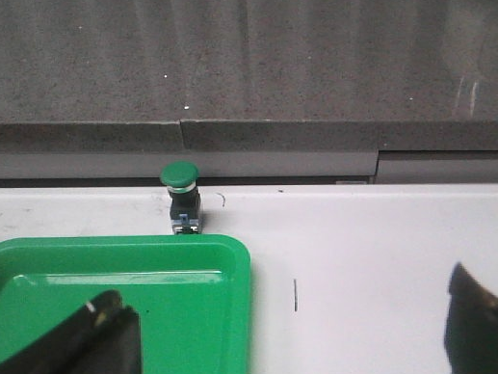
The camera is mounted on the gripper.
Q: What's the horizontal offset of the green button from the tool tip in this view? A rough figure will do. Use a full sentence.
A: The lateral offset of the green button from the gripper fingertips is 4in to the left.
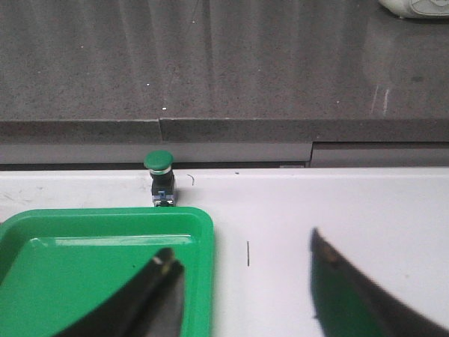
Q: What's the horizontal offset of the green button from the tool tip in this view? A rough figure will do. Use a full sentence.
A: The lateral offset of the green button from the gripper fingertips is 4in to the left.
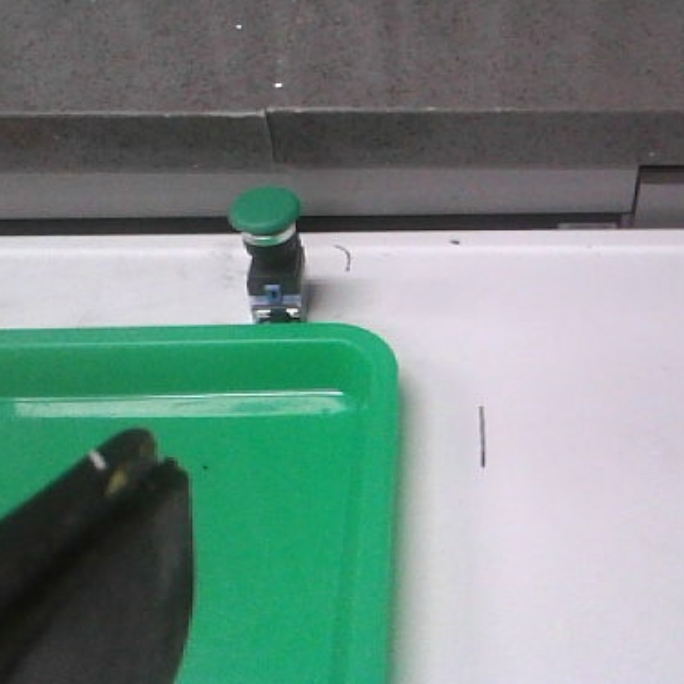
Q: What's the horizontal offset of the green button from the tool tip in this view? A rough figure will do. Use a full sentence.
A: The lateral offset of the green button from the gripper fingertips is 4in to the left.
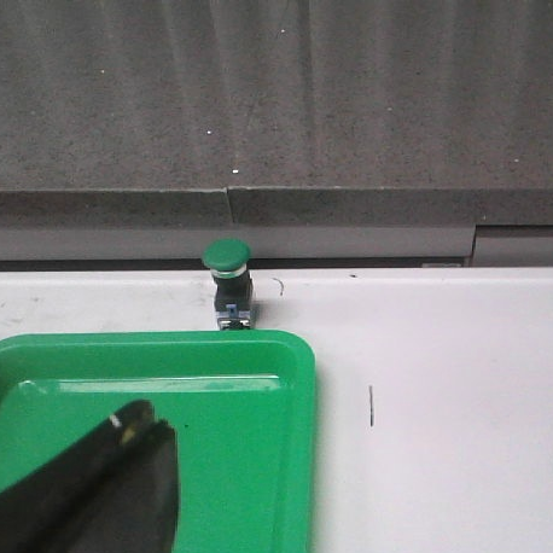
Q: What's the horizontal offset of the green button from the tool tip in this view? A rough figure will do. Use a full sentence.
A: The lateral offset of the green button from the gripper fingertips is 4in to the left.
